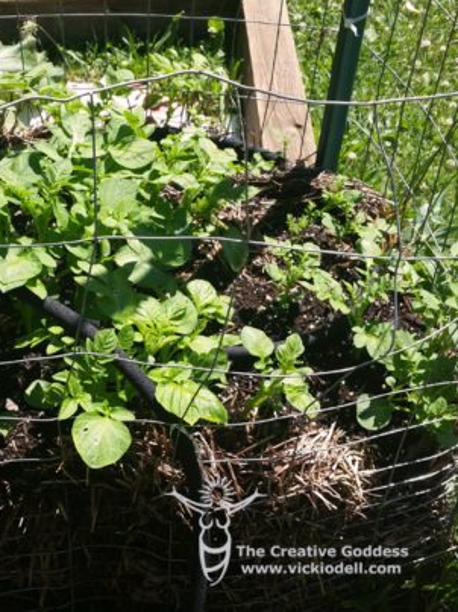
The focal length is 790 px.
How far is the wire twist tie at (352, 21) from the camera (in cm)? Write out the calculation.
Endpoints: (369, 6), (353, 34)
Real size ≈ 8.1 cm
Size in the image = √((369 - 353)² + (34 - 6)²) = 32 px
Depth = focal length · real size / size in the image = 790 · 8.1 / 32 = 200.0 cm
